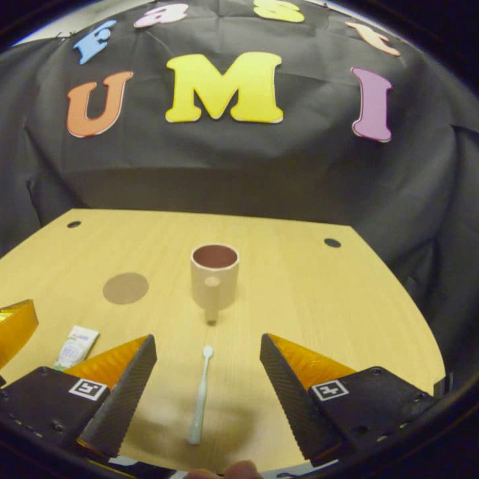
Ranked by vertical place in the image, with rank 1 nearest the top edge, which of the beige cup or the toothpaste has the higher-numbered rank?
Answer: the toothpaste
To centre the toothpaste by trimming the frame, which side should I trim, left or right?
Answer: right
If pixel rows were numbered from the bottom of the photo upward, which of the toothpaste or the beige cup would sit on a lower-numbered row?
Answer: the toothpaste
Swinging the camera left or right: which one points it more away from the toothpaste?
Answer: right
